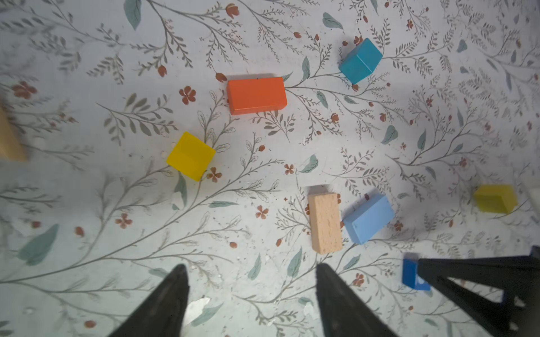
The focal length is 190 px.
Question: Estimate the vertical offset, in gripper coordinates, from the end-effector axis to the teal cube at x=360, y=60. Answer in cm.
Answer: It's 9.2 cm up in the gripper's frame.

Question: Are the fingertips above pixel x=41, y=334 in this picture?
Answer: Yep.

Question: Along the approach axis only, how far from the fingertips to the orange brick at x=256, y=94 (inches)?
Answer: Looks like 5.7 in.

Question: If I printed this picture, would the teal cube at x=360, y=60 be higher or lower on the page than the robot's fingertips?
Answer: In the picture, the teal cube at x=360, y=60 appears higher than the robot's fingertips.

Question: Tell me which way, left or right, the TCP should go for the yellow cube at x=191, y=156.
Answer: Left, no doubt.

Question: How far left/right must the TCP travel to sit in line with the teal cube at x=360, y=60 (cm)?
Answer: From here, 12.6 cm right.

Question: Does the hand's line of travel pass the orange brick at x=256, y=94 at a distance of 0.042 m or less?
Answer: Nope.

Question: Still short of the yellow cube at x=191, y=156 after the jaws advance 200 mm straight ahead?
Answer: Nope.

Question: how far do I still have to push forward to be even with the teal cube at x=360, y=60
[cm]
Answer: It's 18.5 cm.

